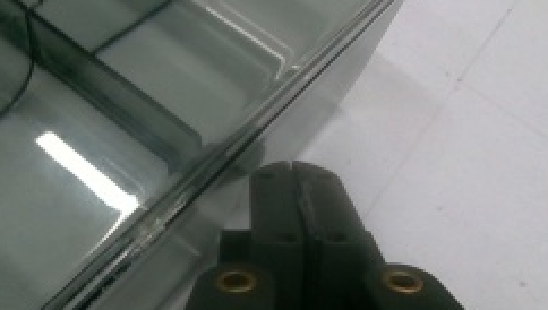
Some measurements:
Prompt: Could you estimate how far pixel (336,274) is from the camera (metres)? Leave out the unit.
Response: 0.074

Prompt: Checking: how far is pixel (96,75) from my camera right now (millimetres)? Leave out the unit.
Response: 130

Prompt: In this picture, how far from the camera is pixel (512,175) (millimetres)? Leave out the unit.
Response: 151

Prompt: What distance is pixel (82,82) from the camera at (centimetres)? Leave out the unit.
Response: 12.8

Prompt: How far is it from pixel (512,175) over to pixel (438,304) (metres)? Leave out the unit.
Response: 0.101

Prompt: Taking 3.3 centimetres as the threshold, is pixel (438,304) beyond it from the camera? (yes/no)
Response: yes

